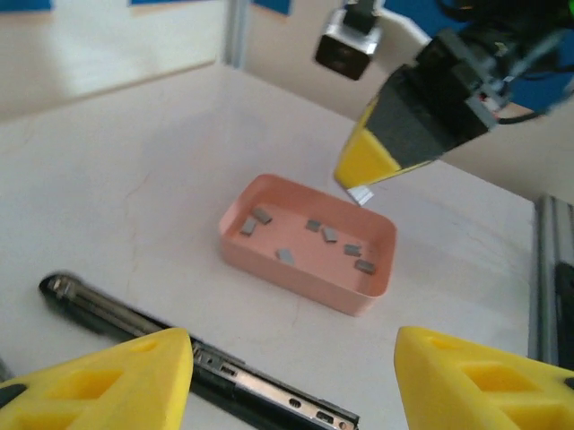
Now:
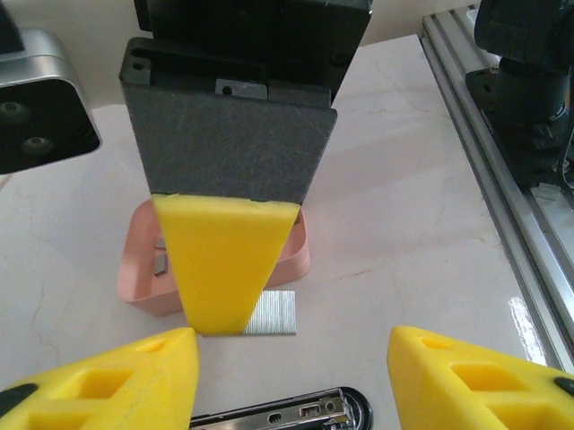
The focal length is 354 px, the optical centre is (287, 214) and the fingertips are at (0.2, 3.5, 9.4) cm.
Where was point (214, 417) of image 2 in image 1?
[248, 368]
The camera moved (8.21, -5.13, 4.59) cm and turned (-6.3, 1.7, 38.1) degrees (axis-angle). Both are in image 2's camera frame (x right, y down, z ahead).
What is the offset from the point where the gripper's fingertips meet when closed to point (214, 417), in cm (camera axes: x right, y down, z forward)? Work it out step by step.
In image 1: (248, 368)
Lens distortion: small
Without the rotation = (248, 368) rotated by (6.3, -1.7, -38.1) degrees = (327, 321)
Parallax in x = 327 - 214 = 113 px
Pixels from centre = 327 - 287 = 40 px
Depth = (focal length · move right - pixels from centre · move ahead) / parallax = (354 · 8.21 - 40 · 4.59) / 113 = (2906.34 - 183.6) / 113 = 2722.74 / 113 = 24.1 cm
Right of the camera = (x - centre x) · depth / focal length = (214 - 287) · 24.1 / 354 = -5.0 cm
Down from the camera = (y - centre y) · depth / focal length = (417 - 214) · 24.1 / 354 = 13.8 cm
From the fingertips = (right, down, depth) - fingertips = (-5.0, 13.8, 24.1) - (0.2, 3.5, 9.4) = (-5.2, 10.3, 14.7) cm
Is that point where the fingertips would close? no
